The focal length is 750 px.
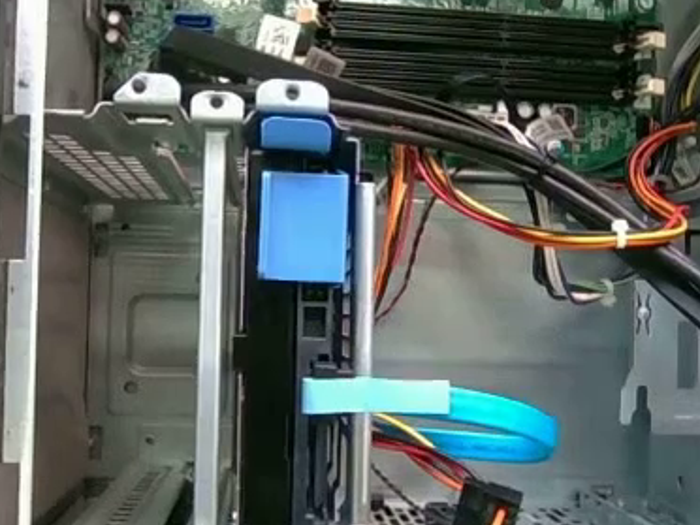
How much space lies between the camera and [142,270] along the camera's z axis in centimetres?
32.8

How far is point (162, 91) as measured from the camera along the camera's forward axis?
0.177m

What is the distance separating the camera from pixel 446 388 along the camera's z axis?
173 mm

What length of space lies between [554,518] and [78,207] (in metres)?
0.237

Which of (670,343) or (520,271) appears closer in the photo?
(670,343)

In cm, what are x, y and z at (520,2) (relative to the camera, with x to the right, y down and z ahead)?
(7.6, -11.6, 34.0)

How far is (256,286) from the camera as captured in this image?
18.2 cm

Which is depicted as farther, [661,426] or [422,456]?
[661,426]

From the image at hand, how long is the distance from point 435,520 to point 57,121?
0.636 ft

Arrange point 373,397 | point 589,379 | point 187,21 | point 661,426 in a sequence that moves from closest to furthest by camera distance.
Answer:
point 373,397 < point 661,426 < point 187,21 < point 589,379

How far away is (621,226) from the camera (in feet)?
0.811

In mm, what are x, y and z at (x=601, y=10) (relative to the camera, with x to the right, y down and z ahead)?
(114, -114, 345)

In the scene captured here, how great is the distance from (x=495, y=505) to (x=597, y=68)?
22.2 cm

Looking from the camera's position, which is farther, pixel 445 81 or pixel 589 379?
pixel 589 379

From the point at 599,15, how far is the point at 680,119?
61mm

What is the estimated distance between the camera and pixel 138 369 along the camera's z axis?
32.4cm

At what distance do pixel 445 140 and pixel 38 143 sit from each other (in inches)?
5.76

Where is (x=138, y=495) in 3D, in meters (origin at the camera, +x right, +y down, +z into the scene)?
(-0.075, 0.083, 0.259)

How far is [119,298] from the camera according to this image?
0.325m

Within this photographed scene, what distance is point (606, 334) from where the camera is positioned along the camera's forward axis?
35.3 centimetres

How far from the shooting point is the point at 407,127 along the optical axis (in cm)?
26.2

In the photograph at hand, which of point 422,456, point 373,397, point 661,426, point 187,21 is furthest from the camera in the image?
point 187,21

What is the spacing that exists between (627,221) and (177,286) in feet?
0.615
